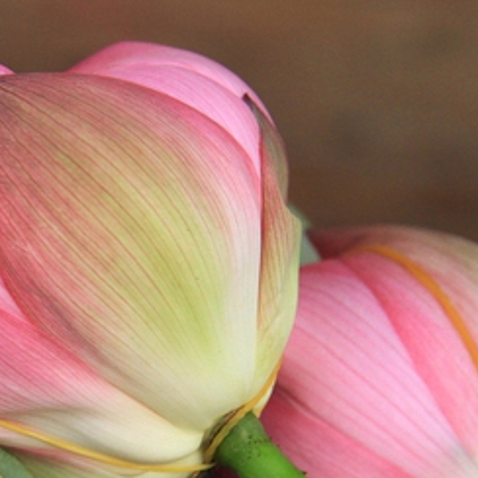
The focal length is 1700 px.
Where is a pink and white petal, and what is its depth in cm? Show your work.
Position in the image: (126, 236)
Endpoints: (16, 79), (239, 404)
Apparent span = √((239 - 16)² + (404 - 79)²) = 394 px
True span ≈ 7.4 cm
Depth = focal length × true span / apparent span = 1700 × 7.4 / 394 = 31.9 cm
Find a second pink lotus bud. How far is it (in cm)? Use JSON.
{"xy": [433, 439], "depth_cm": 35.2}
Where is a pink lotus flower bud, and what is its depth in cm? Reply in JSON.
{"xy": [89, 263], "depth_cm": 31.5}
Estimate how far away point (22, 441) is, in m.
0.34
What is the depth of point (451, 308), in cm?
36.4
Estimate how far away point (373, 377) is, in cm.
35.6
